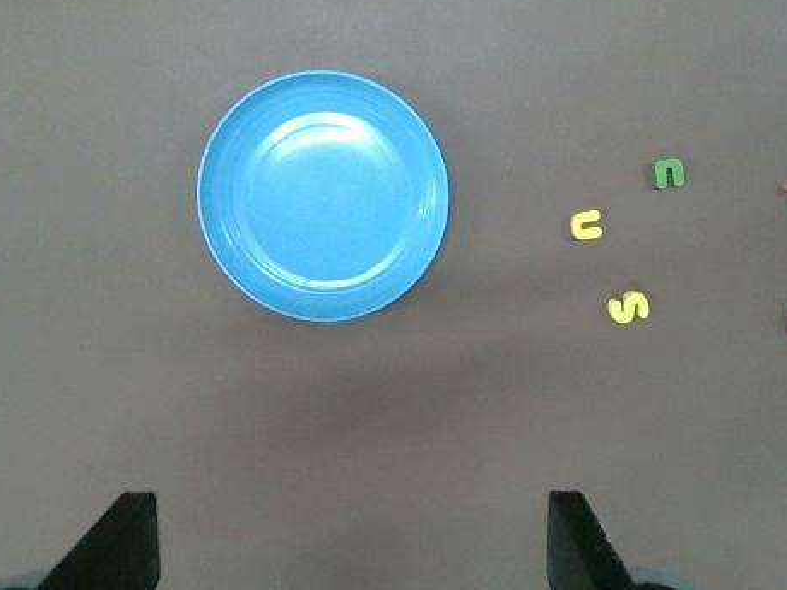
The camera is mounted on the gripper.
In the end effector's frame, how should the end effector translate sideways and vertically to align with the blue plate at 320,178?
left 5.2 centimeters, up 9.1 centimeters

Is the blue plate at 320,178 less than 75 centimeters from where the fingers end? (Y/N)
Y

